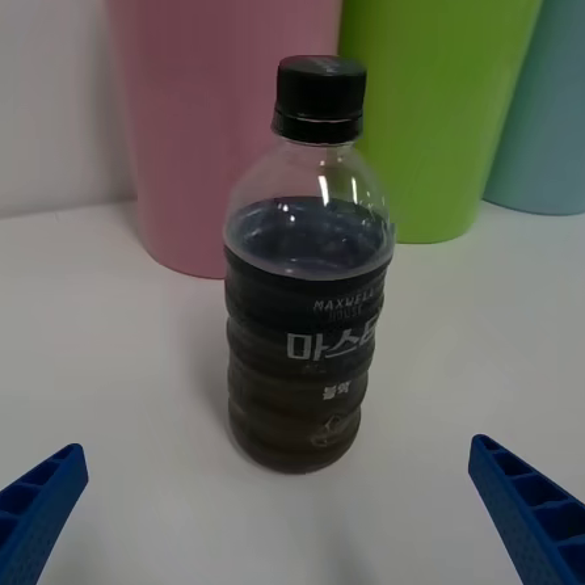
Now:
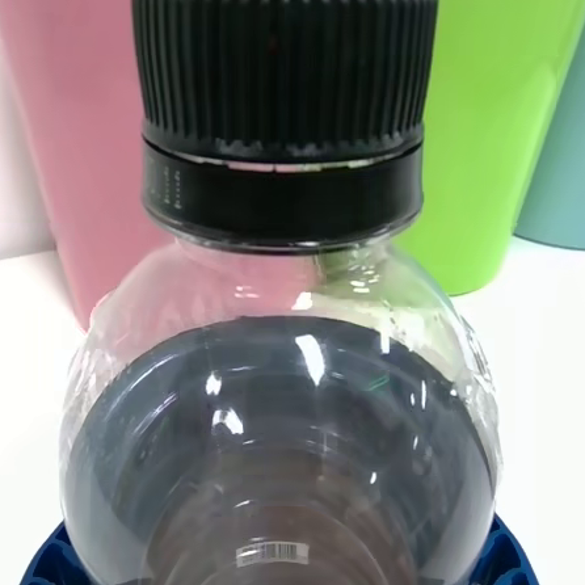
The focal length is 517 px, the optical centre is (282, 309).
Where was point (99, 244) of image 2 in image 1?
[168, 183]
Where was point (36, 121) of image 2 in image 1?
[131, 93]
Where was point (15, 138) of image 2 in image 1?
[96, 108]
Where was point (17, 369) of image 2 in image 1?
[101, 275]
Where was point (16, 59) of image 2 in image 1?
[123, 51]
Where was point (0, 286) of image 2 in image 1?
[80, 222]
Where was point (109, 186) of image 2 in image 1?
[180, 140]
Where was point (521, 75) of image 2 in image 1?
[477, 70]
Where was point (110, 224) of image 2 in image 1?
[178, 168]
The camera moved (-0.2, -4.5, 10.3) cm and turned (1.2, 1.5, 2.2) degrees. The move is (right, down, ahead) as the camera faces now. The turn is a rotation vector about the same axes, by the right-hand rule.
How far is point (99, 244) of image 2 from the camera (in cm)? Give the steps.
Match in image 1: (168, 183)
Lens distortion: small
Corrected for the turn = (168, 183) rotated by (-1.2, -1.5, -2.2) degrees = (150, 198)
Disparity in x = 150 - 99 = 51 px
Pixels from centre = 150 - 282 = -132 px
Depth = (focal length · move right - pixels from centre · move ahead) / disparity = (517 · (-0.2) - (-132) · 10.3) / 51 = (-103.4 - (-1359.6)) / 51 = 1256.2 / 51 = 24.6 cm
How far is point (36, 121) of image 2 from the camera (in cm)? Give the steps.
Match in image 1: (131, 93)
Lens distortion: small
Corrected for the turn = (131, 93) rotated by (-1.2, -1.5, -2.2) degrees = (110, 110)
Disparity in x = 110 - 36 = 74 px
Pixels from centre = 110 - 282 = -172 px
Depth = (focal length · move right - pixels from centre · move ahead) / disparity = (517 · (-0.2) - (-172) · 10.3) / 74 = (-103.4 - (-1771.6)) / 74 = 1668.2 / 74 = 22.5 cm
